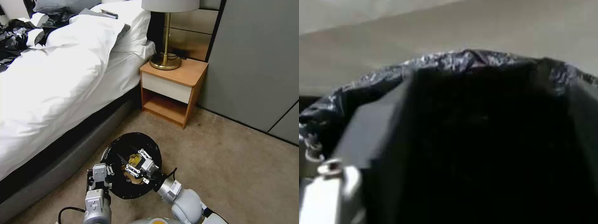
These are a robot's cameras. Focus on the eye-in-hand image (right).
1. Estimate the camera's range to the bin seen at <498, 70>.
Somewhere near 0.146 m.
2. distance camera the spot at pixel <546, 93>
It's roughly 0.148 m from the lens.
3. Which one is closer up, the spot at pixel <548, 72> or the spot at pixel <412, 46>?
The spot at pixel <548, 72>, I think.
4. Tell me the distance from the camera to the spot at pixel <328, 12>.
Depth: 0.395 m.
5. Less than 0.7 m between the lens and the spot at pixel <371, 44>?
Yes.
